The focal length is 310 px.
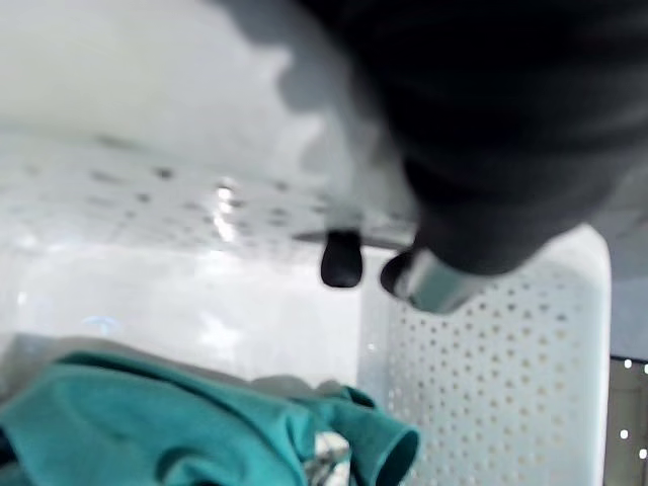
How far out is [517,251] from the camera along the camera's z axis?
0.059 meters

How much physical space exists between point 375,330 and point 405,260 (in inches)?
7.66

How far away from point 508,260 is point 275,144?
0.177ft

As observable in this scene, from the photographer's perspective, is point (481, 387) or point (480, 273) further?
point (481, 387)

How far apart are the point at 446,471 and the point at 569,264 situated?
0.169 metres

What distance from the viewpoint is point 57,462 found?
3.74 inches

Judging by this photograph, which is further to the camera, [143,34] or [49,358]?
[49,358]

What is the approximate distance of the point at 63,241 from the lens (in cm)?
15.4

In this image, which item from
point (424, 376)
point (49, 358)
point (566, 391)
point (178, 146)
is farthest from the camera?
point (424, 376)

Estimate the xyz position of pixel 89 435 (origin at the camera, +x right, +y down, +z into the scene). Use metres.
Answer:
(-0.083, 0.063, 0.103)

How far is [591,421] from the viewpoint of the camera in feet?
0.576

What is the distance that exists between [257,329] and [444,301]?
0.546 feet

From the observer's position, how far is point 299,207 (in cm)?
9.4

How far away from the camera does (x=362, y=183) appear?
77 mm

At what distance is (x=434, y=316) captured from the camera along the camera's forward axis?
0.247m

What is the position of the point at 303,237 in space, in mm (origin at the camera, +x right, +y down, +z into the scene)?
(-12, -6, 123)

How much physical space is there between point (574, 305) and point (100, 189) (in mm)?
243

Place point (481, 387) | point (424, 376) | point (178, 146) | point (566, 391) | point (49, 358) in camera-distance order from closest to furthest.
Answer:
point (178, 146), point (49, 358), point (566, 391), point (481, 387), point (424, 376)

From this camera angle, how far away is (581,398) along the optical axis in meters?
0.180

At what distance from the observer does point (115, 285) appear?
17.3cm

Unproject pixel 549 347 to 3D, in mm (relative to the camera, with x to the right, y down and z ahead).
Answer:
(138, 61, 194)

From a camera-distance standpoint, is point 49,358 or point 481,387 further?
point 481,387

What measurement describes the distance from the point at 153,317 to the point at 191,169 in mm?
145
